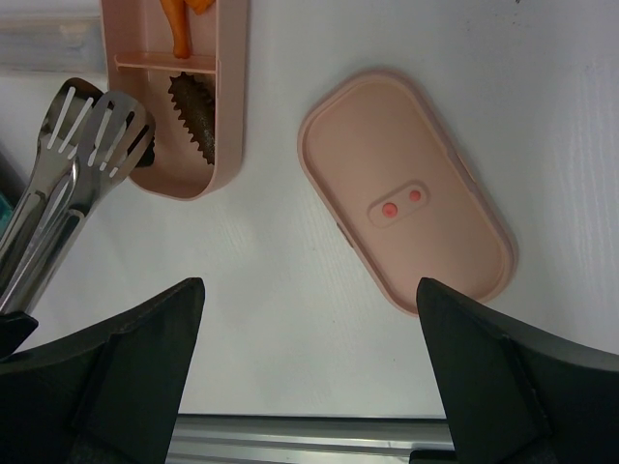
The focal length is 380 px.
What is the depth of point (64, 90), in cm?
23.5
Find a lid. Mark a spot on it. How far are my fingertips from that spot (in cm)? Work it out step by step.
Where the fingertips would meet: at (308, 285), depth ≈ 14.9 cm
Lid: at (381, 161), depth ≈ 27.2 cm
Forward = object depth - fingertip depth = 27.2 - 14.9 = 12.3 cm
Right of the fingertips ≈ 5.1 cm
Down from the fingertips ≈ -7.3 cm
Distance = sqrt(forward^2 + right^2 + down^2) = sqrt(12.3^2 + 5.1^2 + (-7.3)^2) = 15.2 cm
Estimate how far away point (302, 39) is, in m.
0.267
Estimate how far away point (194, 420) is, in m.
0.461
